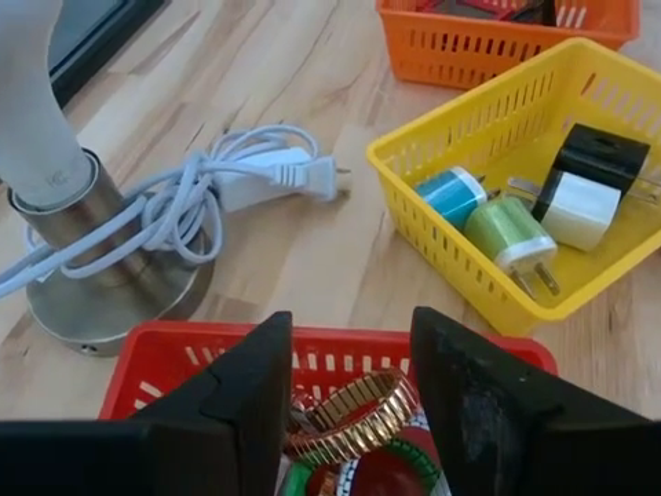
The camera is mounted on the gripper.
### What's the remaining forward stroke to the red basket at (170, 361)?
54 millimetres

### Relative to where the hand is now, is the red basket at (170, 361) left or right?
left

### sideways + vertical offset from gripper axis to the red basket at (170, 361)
left 68 millimetres, down 46 millimetres

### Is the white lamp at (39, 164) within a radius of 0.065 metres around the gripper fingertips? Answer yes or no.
no

